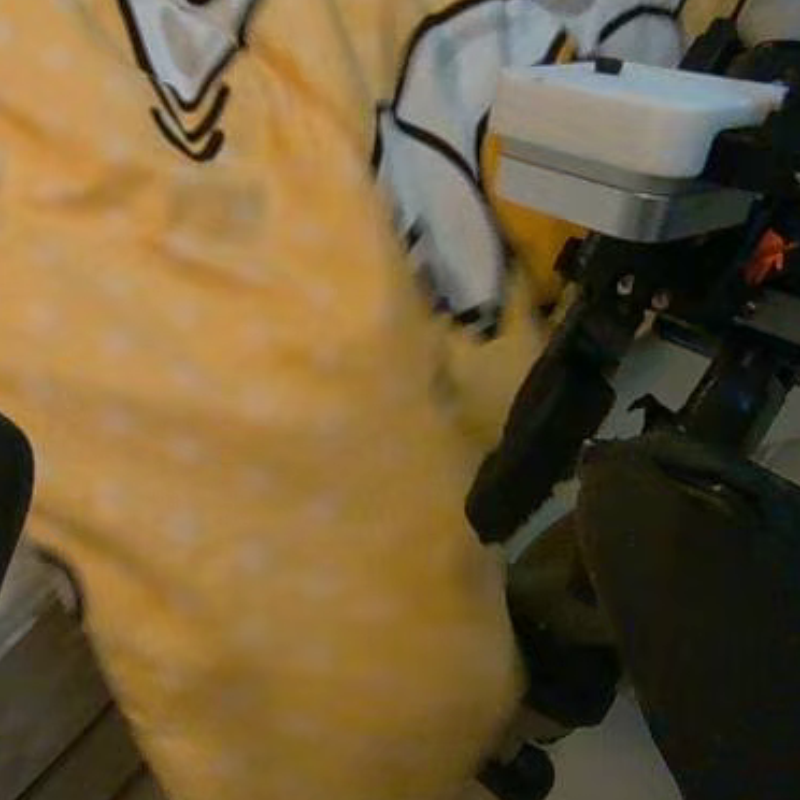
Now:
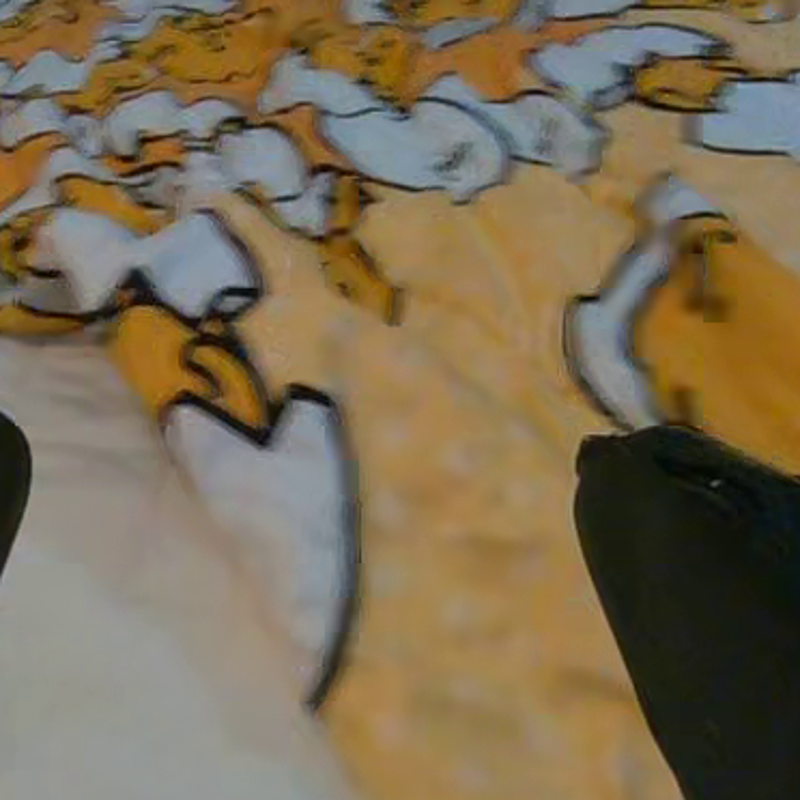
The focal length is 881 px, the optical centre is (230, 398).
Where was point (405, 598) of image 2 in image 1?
out of view
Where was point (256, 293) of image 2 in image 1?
out of view
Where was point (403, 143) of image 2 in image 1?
out of view
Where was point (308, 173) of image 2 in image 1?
out of view
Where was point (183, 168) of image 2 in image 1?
out of view
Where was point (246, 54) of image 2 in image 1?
out of view
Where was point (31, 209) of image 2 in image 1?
out of view
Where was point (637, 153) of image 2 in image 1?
out of view
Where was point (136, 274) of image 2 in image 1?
out of view
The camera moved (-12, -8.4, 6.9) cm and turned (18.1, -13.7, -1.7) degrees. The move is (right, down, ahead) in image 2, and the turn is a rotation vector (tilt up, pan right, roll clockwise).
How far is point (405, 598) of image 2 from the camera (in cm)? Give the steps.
In image 1: out of view, so can't triangulate
Estimated depth: about 28.7 cm
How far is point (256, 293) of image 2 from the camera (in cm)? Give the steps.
In image 1: out of view, so can't triangulate
Estimated depth: about 34.6 cm
